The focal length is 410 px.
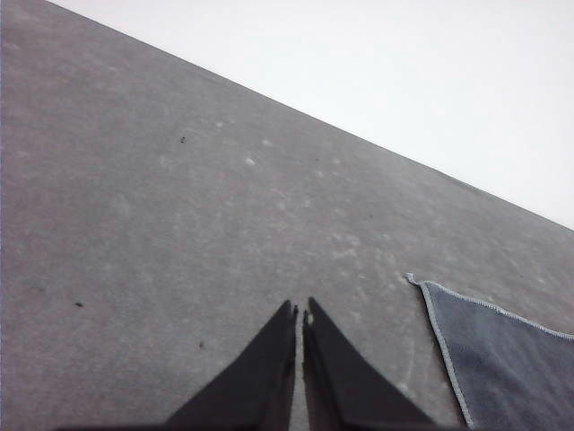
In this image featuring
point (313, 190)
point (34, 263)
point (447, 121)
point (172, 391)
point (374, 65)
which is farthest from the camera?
point (447, 121)

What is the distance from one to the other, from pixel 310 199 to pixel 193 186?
14.1cm

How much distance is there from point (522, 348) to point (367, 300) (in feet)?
0.576

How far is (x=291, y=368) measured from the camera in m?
0.104

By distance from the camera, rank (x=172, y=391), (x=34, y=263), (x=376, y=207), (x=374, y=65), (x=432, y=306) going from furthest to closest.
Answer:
(x=374, y=65)
(x=376, y=207)
(x=432, y=306)
(x=34, y=263)
(x=172, y=391)

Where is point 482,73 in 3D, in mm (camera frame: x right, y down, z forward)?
(303, -233, 674)

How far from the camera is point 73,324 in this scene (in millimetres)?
225

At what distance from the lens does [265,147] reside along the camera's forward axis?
1.738 ft

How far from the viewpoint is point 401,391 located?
290mm

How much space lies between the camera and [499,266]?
0.543m

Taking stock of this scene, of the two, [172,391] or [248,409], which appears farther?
[172,391]

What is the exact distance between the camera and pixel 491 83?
2.238ft

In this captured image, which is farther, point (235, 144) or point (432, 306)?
point (235, 144)

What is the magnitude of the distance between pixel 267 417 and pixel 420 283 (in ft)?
1.210

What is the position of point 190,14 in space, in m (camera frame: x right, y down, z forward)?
(-0.163, -0.302, 0.620)

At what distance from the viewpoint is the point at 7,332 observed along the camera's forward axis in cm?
20.6

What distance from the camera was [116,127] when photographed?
0.411m

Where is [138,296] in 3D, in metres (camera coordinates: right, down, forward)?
(-0.101, 0.052, 0.258)

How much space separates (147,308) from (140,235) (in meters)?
0.068

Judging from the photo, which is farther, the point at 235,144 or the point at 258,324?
the point at 235,144

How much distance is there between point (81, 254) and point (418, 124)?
1.975 ft

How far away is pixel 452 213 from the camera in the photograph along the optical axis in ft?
2.084

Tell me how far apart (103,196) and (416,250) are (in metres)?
0.335
